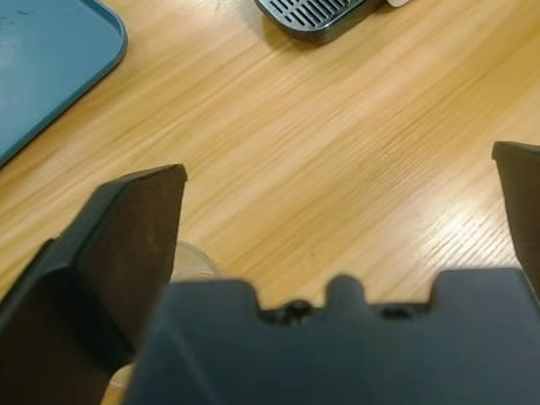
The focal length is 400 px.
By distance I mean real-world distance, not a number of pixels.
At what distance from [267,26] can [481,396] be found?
1.163 feet

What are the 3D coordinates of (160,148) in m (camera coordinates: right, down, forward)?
(-0.083, -0.042, 0.326)

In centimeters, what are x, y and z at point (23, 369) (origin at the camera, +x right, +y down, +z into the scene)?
(-4.1, 2.8, 7.4)

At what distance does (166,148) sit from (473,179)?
9.45 inches

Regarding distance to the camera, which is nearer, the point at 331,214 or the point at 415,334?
the point at 415,334

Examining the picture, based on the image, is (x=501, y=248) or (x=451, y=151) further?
(x=451, y=151)

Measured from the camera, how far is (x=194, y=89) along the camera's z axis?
0.34 metres

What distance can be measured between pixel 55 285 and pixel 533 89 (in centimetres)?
36.2

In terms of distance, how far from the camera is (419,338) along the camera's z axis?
0.05 metres

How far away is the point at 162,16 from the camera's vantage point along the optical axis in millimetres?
362

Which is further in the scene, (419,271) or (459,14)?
(459,14)

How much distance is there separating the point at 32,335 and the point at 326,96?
28.6cm

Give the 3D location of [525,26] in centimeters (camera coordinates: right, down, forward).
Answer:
(22.7, -15.8, 32.4)

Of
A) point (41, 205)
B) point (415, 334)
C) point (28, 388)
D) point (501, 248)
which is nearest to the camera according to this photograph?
point (415, 334)

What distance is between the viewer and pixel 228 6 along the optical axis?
1.178ft

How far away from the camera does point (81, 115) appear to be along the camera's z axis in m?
0.34

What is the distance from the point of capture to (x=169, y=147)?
326 millimetres

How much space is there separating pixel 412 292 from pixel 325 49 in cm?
21.4

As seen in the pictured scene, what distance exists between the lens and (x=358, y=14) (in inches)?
12.91

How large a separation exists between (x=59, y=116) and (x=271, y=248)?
199 mm

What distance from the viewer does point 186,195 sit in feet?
1.03

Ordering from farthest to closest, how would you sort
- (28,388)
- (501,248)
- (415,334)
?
(501,248) > (28,388) > (415,334)

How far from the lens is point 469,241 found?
0.28 metres
